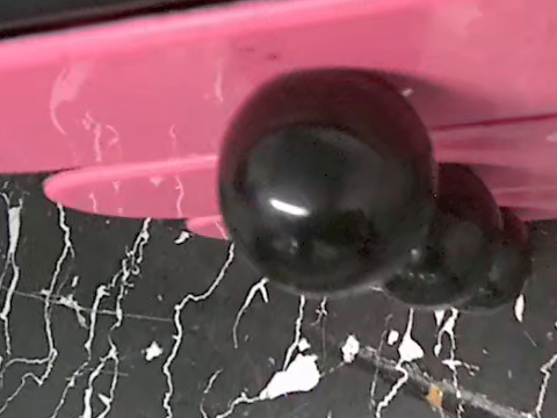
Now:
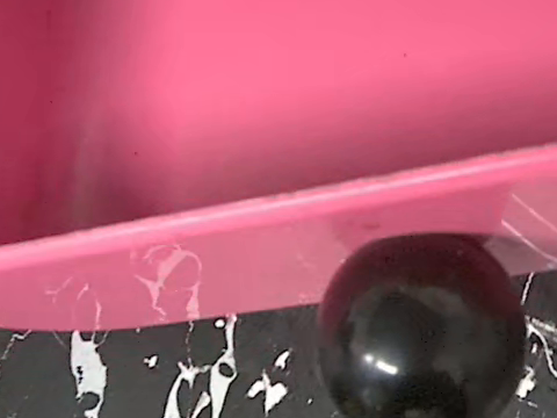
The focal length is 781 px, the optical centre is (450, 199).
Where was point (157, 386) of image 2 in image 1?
out of view
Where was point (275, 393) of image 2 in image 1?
out of view
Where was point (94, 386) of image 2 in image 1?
out of view
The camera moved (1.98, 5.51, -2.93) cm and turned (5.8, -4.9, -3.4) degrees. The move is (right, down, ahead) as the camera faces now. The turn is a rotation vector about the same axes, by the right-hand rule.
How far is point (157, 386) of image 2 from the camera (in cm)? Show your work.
Match in image 1: out of view, so can't triangulate
Depth by eye ≈ 30.0 cm
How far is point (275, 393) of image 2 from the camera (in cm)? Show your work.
Match in image 1: out of view, so can't triangulate
Depth by eye ≈ 28.4 cm
